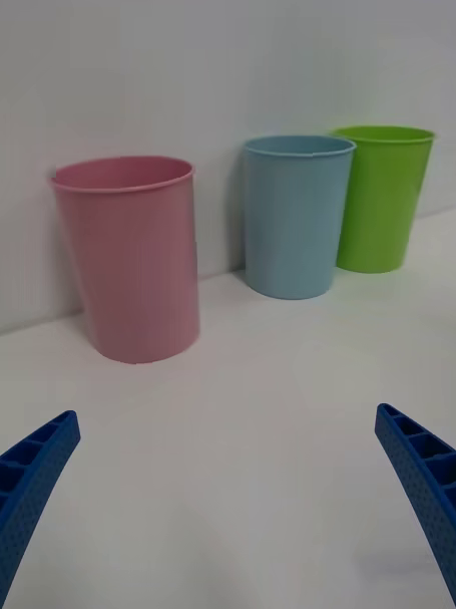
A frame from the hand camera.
Query: Compared with the pink bin at (129, 258), is the light blue bin at (295, 216) closer to the camera? Reply YES or NO.
Result: NO.
Query: Give the depth of the bright green bin at (377, 198) relative to the camera. Reply in plain English.
Result: The distance from the camera to the bright green bin at (377, 198) is 61.7 cm.
Query: From this vantage point, how far off is the spot at (51, 347)? Reply in plain English.
Result: The spot at (51, 347) appears at a camera distance of 53.8 cm.
Query: How far from the spot at (61, 118) is the bright green bin at (377, 198)? Reply in plain English.
Result: Measured point to point, the bright green bin at (377, 198) and the spot at (61, 118) are 46.4 cm apart.
Query: What is the Euclidean distance between the light blue bin at (295, 216) and the pink bin at (129, 258)? Reply in plain English.
Result: The direct distance between the light blue bin at (295, 216) and the pink bin at (129, 258) works out to 24.8 cm.
